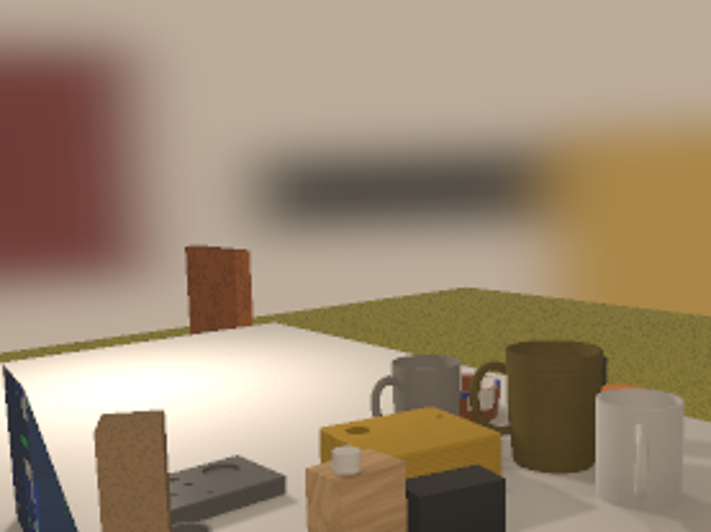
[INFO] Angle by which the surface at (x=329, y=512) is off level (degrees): 90
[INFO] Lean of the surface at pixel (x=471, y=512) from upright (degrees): 0
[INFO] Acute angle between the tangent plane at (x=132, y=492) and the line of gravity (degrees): 0
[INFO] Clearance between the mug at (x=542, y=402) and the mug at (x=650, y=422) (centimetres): 2.7
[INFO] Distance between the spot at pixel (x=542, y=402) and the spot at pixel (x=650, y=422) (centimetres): 11.4
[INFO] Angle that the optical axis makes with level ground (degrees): 6
